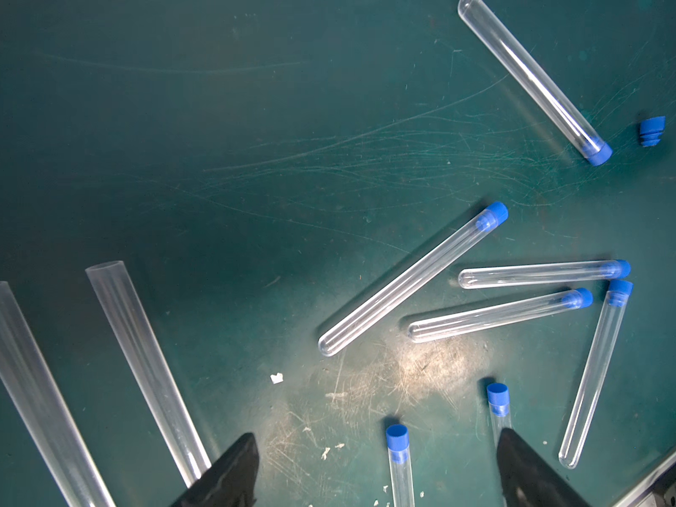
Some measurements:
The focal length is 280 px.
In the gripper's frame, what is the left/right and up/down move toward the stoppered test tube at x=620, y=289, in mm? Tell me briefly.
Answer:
You'd move 209 mm right and 39 mm down.
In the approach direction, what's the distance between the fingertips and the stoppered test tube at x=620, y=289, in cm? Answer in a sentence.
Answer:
In the pointing direction, the distance still to close between the jaws and the stoppered test tube at x=620, y=289 is 14.8 cm.
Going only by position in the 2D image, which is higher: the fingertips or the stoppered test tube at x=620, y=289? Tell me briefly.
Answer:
The stoppered test tube at x=620, y=289 is higher in the 2D image.
